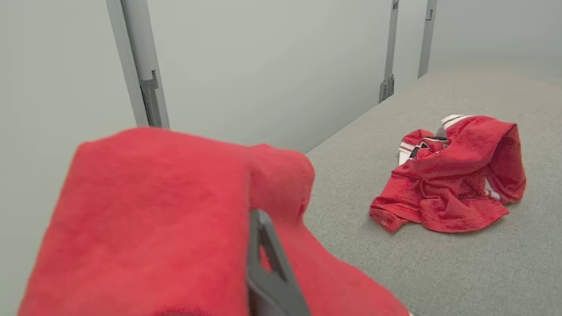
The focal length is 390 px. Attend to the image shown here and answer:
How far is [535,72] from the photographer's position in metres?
1.050

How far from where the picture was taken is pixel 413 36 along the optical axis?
147.0 centimetres

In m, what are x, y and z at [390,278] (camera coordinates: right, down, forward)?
(0.122, 0.134, 0.429)

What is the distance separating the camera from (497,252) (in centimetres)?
43.7

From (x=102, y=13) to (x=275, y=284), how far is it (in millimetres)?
661

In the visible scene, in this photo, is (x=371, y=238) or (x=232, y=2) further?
(x=232, y=2)

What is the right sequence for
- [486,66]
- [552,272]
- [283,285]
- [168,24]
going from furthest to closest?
1. [486,66]
2. [168,24]
3. [552,272]
4. [283,285]

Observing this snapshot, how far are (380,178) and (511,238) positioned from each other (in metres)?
0.187

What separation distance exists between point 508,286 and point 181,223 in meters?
0.420

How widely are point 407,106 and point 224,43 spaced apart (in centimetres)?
42.0

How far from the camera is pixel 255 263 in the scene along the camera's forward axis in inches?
3.17

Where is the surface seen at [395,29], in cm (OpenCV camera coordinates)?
(42.3, -47.4, 152.2)

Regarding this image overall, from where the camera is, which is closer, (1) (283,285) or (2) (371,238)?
(1) (283,285)

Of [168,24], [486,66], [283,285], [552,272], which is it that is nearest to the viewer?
[283,285]

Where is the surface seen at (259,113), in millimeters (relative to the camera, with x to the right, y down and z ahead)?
(-55, -114, 1016)

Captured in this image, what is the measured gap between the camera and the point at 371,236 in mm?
481

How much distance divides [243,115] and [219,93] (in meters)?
0.110

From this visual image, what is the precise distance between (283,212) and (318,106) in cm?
114.5

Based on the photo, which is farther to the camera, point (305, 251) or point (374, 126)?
point (374, 126)

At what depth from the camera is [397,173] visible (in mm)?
560

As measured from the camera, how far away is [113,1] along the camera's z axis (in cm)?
62.7

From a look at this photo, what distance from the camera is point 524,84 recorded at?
0.944 meters

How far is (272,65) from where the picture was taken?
39.81 inches
